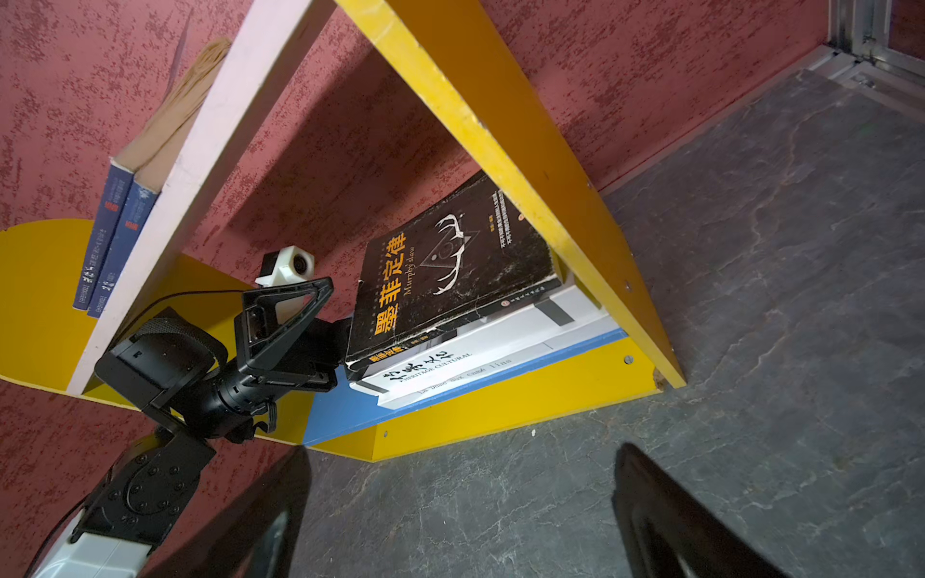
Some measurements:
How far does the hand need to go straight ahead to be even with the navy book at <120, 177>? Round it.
0.09 meters
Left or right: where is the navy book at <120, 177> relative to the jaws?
left
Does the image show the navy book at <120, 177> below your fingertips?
no
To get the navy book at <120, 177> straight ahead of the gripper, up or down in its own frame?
up
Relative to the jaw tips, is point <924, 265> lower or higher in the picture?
higher
